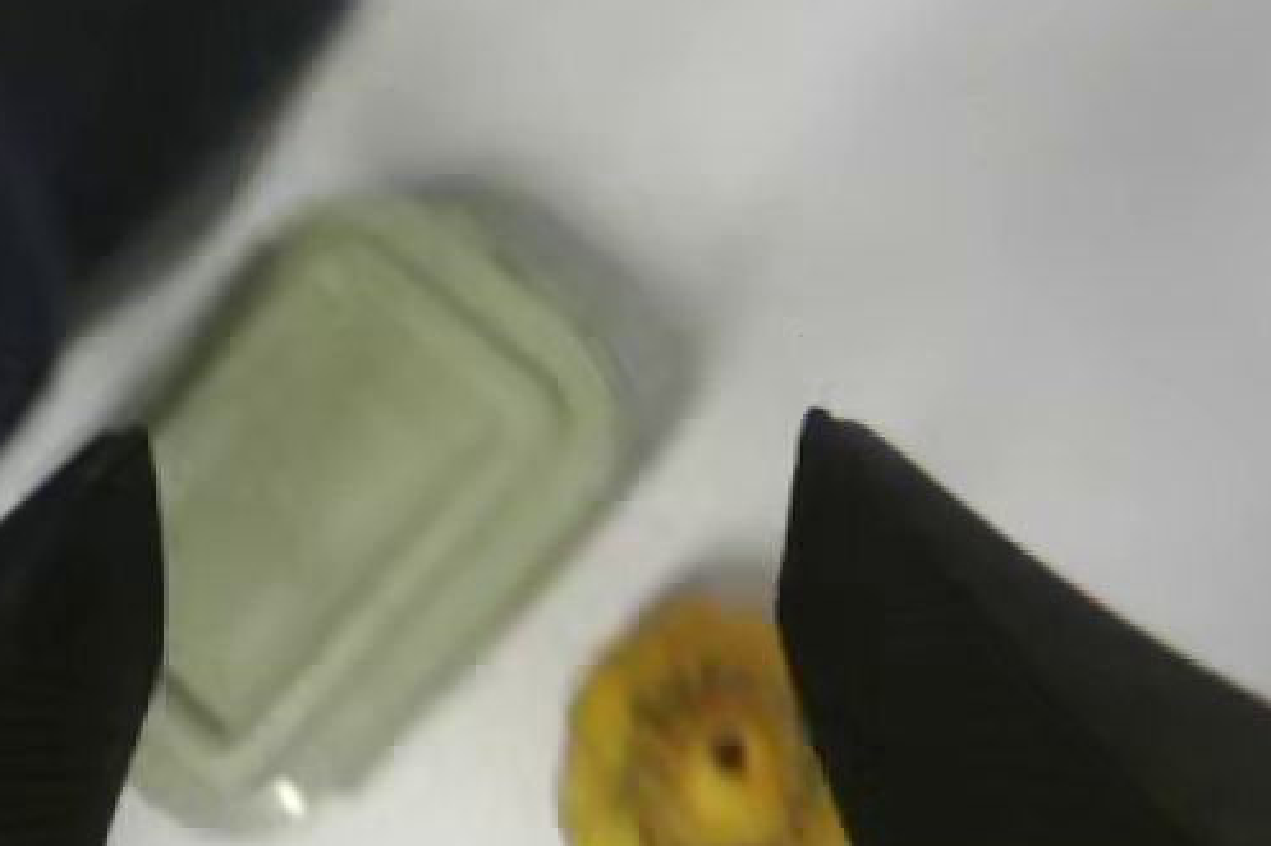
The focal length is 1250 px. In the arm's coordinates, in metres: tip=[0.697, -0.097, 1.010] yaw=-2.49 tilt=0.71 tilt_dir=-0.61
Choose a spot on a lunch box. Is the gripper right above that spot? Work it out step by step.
Lunch box: at (387, 476)
Where the gripper would land: (674, 537)
Gap right in the picture ≈ -0.064 m
Gap up in the picture ≈ 0.015 m
Picture right, in the arm's axes = (cos(yaw), sin(yaw)) = (cos(-2.49), sin(-2.49)) = (-0.795, -0.606)
Picture up, in the arm's axes = (-sin(yaw), cos(yaw)) = (0.606, -0.795)
Move = gap right * picture right + gap up * picture up = -0.064 * (-0.795, -0.606) + 0.015 * (0.606, -0.795) = (0.060, 0.027) m
Target = tip + move = (0.697, -0.097) + (0.060, 0.027) = (0.757, -0.070) m
Distance to move = sqrt(0.060^2 + 0.027^2) = 0.066 m
Lined up (within 0.02 m)? 0.066 >= 0.02, so no
